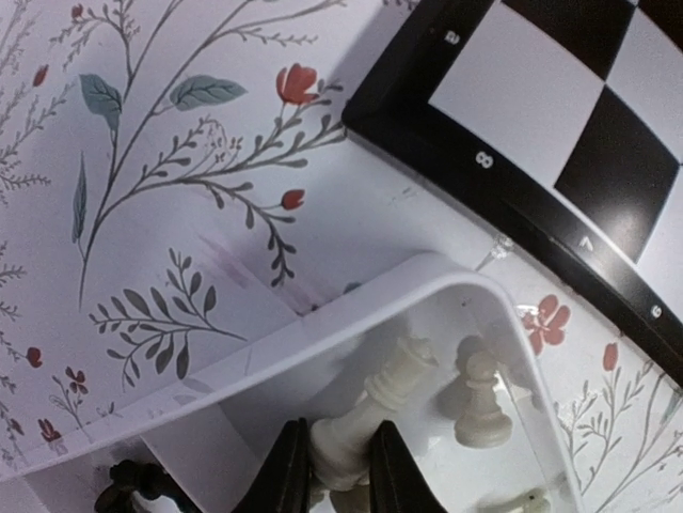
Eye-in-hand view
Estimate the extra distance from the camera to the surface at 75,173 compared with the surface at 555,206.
About 1 inch.
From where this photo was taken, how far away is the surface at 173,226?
About 4 inches.
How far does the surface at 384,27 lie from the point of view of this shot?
About 3 inches.
